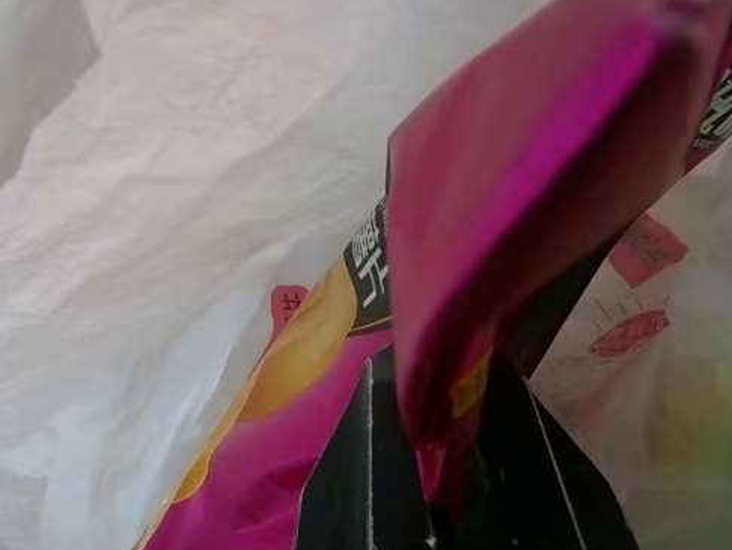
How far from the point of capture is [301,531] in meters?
0.061

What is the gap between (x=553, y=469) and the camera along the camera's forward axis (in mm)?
66

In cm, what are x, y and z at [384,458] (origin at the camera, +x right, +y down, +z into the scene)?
(0.2, 2.1, 6.6)

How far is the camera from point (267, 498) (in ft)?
0.323

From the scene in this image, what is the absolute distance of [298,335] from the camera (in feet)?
0.417

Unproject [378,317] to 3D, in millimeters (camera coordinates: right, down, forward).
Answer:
(2, 7, 101)

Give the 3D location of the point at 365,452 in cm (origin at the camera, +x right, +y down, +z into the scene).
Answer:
(0.0, 2.0, 6.7)

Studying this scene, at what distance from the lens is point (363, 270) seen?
11.3cm

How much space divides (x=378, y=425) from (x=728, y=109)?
7.4 centimetres

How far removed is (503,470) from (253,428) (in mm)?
60

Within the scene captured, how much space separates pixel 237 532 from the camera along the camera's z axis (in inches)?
3.93

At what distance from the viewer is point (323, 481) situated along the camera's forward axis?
0.066m

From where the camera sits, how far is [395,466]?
65mm

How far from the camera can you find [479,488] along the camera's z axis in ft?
0.212
